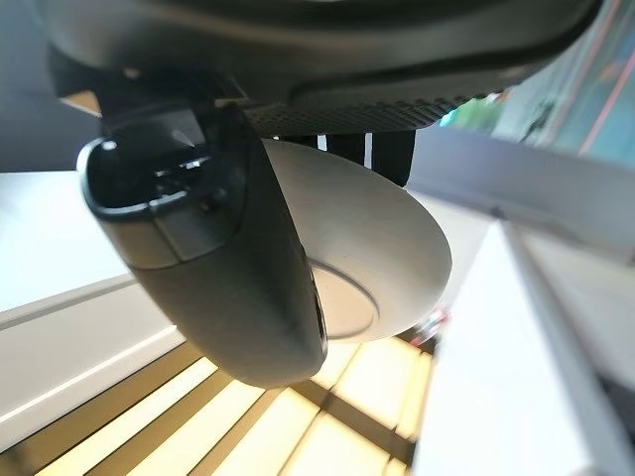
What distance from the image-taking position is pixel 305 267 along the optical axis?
76 mm

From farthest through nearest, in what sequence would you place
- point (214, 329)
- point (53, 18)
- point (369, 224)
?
point (369, 224) > point (214, 329) > point (53, 18)

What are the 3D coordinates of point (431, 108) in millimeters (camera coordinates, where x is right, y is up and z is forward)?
(23, 29, 62)

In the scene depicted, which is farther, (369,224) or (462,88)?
(369,224)

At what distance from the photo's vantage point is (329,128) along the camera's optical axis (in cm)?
7.7

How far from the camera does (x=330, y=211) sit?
102 mm

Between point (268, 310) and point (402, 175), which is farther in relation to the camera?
point (402, 175)

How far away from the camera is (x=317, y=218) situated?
102mm

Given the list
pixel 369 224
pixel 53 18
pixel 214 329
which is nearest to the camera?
pixel 53 18

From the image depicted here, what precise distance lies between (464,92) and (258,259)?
4.9 cm

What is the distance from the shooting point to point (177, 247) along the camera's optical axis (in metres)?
0.051

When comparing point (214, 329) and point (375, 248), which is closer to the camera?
point (214, 329)

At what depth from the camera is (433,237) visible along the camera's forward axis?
0.380 ft

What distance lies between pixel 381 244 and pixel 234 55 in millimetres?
79

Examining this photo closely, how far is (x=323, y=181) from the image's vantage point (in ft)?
0.326

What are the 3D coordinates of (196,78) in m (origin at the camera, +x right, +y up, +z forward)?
(-0.019, 0.026, 0.047)

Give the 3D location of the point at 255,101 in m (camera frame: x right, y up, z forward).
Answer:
(-0.010, 0.025, 0.051)

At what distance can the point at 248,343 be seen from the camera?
72 millimetres

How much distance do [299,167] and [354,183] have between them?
20 mm

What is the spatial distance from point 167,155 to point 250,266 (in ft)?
0.079

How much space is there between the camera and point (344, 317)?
13.1 cm

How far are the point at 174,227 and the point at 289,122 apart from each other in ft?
0.130
